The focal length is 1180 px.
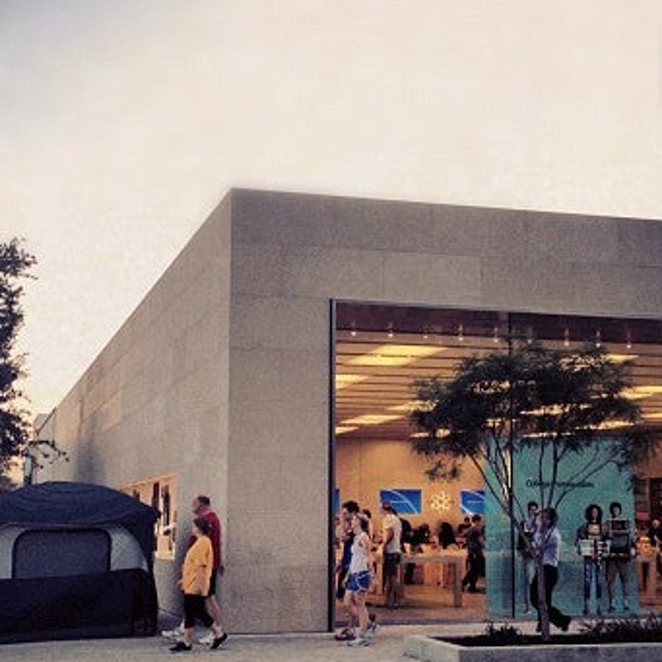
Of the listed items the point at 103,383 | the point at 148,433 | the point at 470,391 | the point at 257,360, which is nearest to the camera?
the point at 470,391

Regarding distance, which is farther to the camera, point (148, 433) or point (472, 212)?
point (148, 433)

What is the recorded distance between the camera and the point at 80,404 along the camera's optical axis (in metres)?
49.5

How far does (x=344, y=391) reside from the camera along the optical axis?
23582mm

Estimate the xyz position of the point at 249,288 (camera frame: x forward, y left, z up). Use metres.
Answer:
(19.03, 1.31, 0.68)

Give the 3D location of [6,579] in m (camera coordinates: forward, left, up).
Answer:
(17.42, 4.81, -3.69)

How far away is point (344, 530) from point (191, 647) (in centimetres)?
282

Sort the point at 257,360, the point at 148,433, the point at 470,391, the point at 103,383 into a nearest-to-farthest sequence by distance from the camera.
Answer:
the point at 470,391 → the point at 257,360 → the point at 148,433 → the point at 103,383

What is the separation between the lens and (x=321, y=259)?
19.4 m

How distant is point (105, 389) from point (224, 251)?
829 inches

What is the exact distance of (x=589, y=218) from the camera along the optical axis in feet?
69.3

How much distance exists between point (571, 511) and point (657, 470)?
3259 millimetres

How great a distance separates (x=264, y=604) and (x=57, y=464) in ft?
142

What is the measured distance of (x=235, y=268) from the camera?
19.0 meters

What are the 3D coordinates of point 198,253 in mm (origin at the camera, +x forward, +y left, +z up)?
(21996, 2451, 1439)

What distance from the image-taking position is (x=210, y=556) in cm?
1613

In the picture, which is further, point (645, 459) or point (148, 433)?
point (148, 433)

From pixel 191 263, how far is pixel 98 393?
20.3 m

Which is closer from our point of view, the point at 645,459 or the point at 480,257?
the point at 645,459

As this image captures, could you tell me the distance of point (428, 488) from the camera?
30273 millimetres

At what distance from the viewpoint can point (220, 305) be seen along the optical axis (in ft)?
64.5

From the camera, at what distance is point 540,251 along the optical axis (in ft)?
67.8

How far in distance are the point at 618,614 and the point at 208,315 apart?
8.72 m
